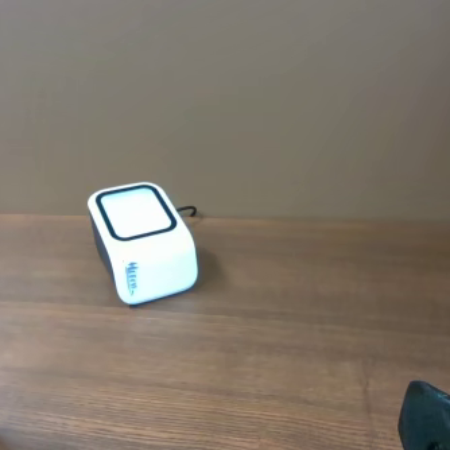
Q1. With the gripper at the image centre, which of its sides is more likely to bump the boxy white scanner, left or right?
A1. left

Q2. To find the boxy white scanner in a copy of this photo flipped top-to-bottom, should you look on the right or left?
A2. left

